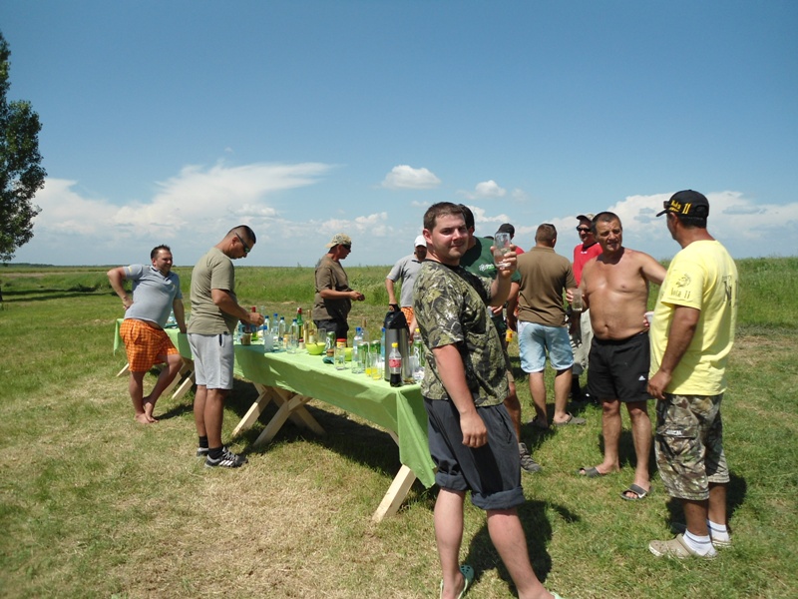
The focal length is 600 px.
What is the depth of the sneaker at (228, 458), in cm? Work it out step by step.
Opposite edges: (206, 457), (246, 459)
True size across the line of sight ≈ 28.9 cm
Apparent size = √((246 − 206)² + (459 − 457)²) = 40 px
Depth = focal length × true size ÷ apparent size = 600 × 28.9 ÷ 40 = 433.5 cm
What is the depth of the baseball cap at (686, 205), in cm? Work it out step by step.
Opposite edges: (656, 214), (708, 215)
True size across the line of sight ≈ 25.2 cm
Apparent size = √((708 − 656)² + (215 − 214)²) = 52 px
Depth = focal length × true size ÷ apparent size = 600 × 25.2 ÷ 52 = 290.8 cm
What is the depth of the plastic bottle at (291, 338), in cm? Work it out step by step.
Opposite edges: (294, 318), (293, 353)
True size across the line of sight ≈ 25.9 cm
Apparent size = √((294 − 293)² + (353 − 318)²) = 35 px
Depth = focal length × true size ÷ apparent size = 600 × 25.9 ÷ 35 = 444.0 cm
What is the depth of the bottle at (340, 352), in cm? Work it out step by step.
Opposite edges: (340, 338), (339, 370)
True size across the line of sight ≈ 19.4 cm
Apparent size = √((340 − 339)² + (370 − 338)²) = 32 px
Depth = focal length × true size ÷ apparent size = 600 × 19.4 ÷ 32 = 363.8 cm
